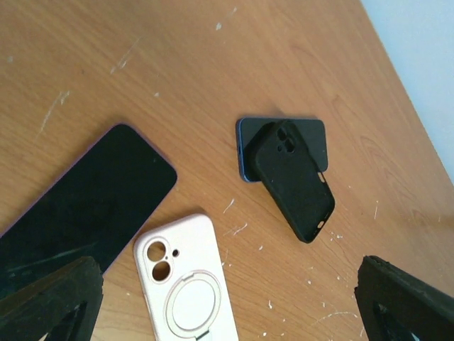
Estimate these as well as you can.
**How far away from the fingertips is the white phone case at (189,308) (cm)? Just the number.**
17.5

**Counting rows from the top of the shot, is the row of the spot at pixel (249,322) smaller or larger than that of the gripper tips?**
larger

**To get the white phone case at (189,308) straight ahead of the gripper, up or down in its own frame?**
down

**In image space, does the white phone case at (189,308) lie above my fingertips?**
no

